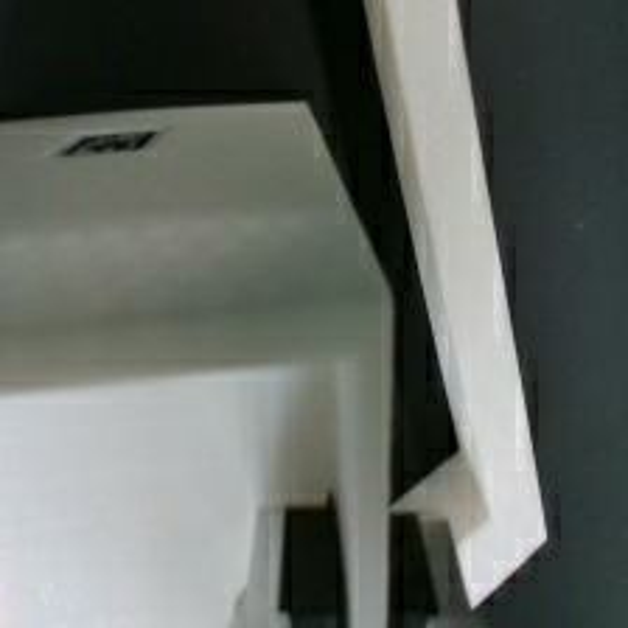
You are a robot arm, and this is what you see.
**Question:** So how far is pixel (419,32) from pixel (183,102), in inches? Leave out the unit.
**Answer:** 3

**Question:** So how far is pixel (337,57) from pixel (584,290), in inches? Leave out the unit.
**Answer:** 5

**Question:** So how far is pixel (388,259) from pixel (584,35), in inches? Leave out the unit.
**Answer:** 4

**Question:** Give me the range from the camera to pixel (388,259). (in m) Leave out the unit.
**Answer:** 0.18

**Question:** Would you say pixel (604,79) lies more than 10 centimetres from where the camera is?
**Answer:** yes

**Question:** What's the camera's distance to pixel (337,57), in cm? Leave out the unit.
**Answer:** 16

